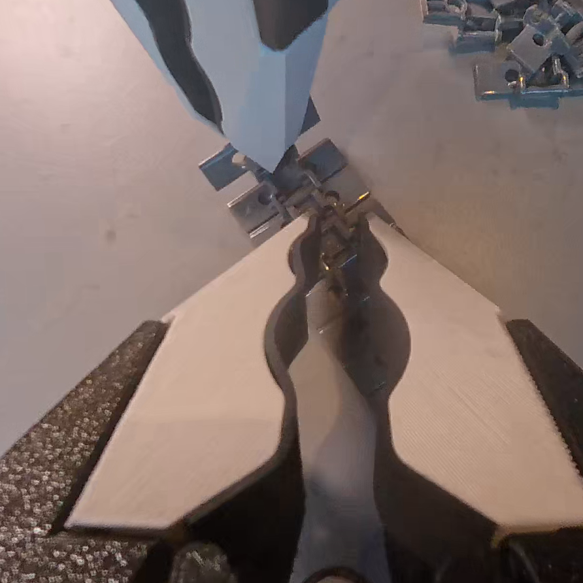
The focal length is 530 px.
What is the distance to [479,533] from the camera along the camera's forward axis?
63mm

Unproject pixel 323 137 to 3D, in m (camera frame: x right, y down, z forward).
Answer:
(0.011, -0.050, 0.165)

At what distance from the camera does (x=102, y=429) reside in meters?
0.080

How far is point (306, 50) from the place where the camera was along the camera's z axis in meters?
0.098

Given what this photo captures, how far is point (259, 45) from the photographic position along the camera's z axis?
0.299 feet

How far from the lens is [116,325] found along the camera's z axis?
0.164m

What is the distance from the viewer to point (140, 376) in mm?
88

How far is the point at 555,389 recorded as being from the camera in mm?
79

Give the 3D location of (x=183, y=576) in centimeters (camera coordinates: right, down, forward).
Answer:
(-1.1, 3.1, 6.1)

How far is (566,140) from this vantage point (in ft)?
0.509

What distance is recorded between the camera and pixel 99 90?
177mm
